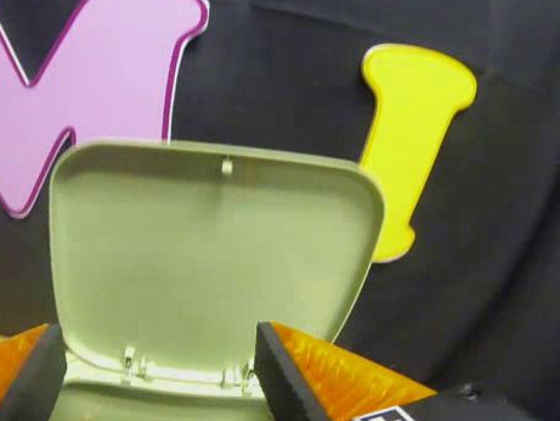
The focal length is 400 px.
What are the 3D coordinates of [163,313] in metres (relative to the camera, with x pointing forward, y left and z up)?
(0.222, 0.066, -0.072)

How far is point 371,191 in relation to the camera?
0.673ft

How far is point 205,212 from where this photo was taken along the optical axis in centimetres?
19.5

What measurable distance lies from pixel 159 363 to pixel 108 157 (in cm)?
16.3

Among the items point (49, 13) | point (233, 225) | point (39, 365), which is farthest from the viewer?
point (49, 13)

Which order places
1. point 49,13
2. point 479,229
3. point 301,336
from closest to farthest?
1. point 301,336
2. point 49,13
3. point 479,229

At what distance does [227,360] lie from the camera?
247mm

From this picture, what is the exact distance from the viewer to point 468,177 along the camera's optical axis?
1.588ft

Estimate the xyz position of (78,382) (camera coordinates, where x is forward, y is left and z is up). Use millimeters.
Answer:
(218, 124, -139)

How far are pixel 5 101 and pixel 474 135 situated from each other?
54.6 centimetres

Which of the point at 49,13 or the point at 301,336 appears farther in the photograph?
the point at 49,13

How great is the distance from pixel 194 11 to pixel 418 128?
280mm

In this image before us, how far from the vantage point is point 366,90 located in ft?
1.28

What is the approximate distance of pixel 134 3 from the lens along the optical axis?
290mm

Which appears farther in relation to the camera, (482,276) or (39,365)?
(482,276)

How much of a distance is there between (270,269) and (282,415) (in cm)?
11.2

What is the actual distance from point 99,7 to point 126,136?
0.15 metres

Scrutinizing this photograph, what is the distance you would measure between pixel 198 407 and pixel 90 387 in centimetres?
7.9

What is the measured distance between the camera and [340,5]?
1.117 feet

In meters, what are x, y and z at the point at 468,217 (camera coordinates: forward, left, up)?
(0.520, -0.276, -0.019)

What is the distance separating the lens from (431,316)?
24.19 inches

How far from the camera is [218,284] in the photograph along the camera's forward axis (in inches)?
8.60

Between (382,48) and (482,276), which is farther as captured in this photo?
(482,276)
